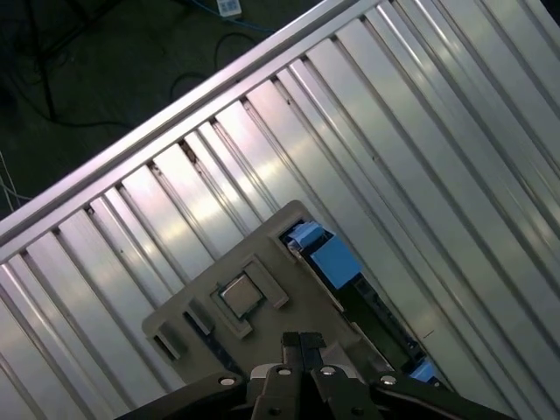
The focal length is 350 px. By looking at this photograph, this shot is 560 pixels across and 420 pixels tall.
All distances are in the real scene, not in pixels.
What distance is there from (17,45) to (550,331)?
160.3 cm

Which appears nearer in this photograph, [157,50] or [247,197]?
[247,197]

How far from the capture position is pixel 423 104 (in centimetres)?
37.6

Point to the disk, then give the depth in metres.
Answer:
(332, 261), 0.207 metres

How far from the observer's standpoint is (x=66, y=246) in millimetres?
361

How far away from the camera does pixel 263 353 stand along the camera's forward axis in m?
0.351

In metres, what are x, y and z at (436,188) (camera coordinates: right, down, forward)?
(0.170, -0.029, 0.373)

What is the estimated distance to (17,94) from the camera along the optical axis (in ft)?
3.865

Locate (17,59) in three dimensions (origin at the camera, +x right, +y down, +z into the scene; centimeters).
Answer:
(-89.4, -53.3, 117.6)

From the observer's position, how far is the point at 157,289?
360 millimetres

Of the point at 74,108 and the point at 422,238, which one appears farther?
the point at 74,108

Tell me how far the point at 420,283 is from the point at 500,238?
0.100 m

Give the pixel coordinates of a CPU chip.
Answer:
[238, 296]

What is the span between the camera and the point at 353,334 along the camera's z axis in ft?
1.165

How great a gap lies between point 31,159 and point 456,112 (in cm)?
132.3

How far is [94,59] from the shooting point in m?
1.184

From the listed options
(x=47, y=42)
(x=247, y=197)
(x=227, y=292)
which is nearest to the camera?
(x=227, y=292)

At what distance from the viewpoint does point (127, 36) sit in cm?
118.9

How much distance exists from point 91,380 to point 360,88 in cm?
41.7
